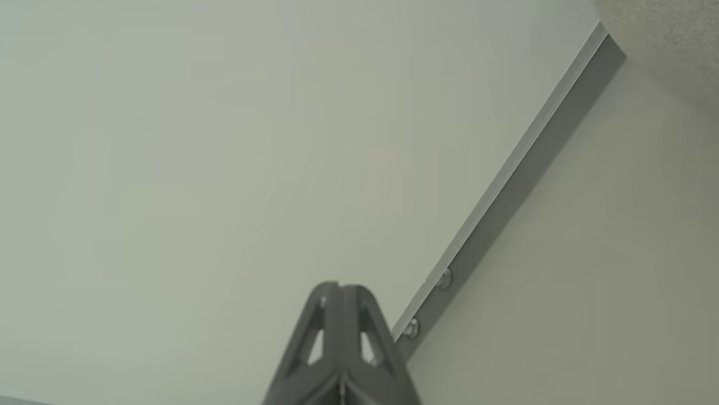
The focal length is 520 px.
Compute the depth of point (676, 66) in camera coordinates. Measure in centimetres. around 30.9 cm
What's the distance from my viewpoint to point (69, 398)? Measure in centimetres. around 76.2 cm
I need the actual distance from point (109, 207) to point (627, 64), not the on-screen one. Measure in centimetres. around 68.3 cm
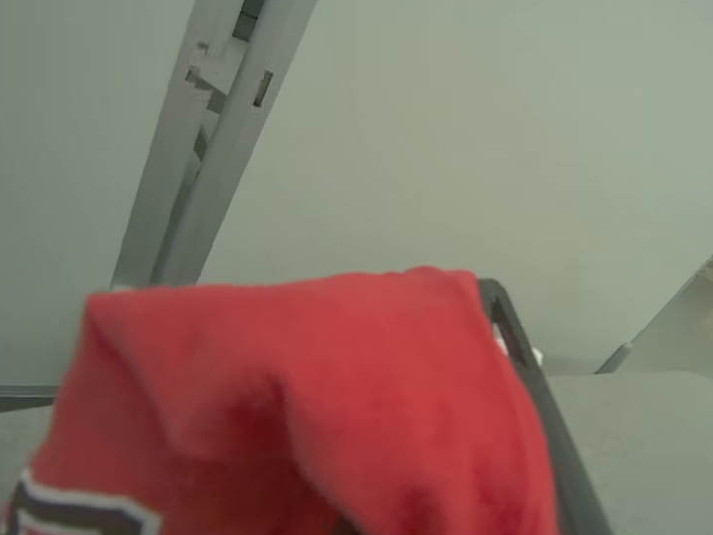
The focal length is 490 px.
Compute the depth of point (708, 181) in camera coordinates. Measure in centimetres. around 76.9 cm
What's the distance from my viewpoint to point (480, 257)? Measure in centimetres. around 71.0 cm
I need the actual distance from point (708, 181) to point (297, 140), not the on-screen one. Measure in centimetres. around 74.2 cm
